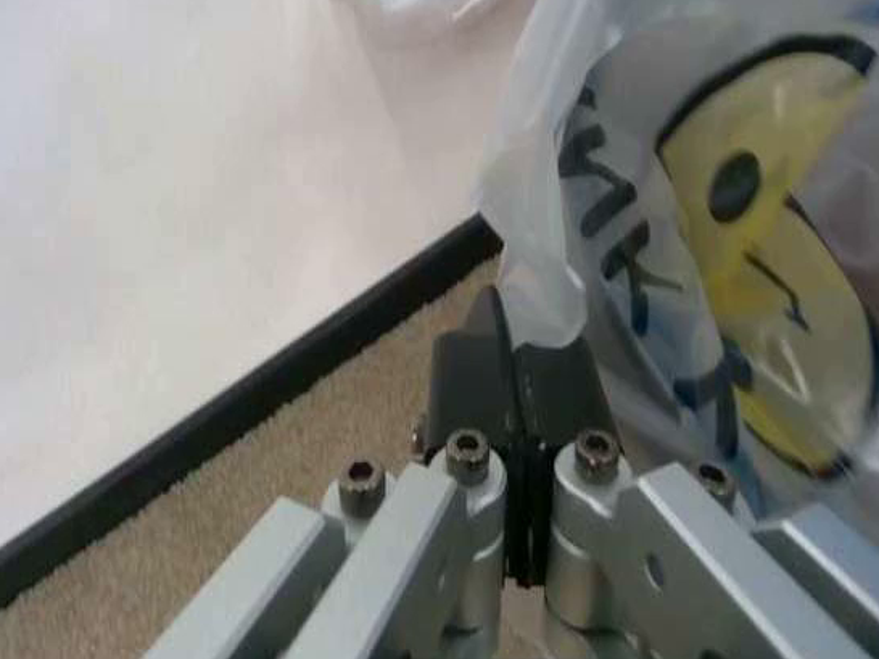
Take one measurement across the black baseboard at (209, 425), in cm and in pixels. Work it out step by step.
Actual size ~ 4.0 cm
Endpoints: (198, 409), (224, 446)
Apparent size = sqrt((224 - 198)**2 + (446 - 409)**2) = 45 px
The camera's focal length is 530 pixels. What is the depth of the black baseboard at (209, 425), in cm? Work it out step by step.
Distance from the camera = focal length * actual size / apparent size = 530 * 4.0 / 45 = 47.1 cm
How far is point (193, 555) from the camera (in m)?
0.46
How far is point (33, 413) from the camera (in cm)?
39.3
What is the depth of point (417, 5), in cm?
32.0
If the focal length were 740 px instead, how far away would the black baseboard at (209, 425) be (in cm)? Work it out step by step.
Distance from the camera = focal length * actual size / apparent size = 740 * 4.0 / 45 = 65.8 cm
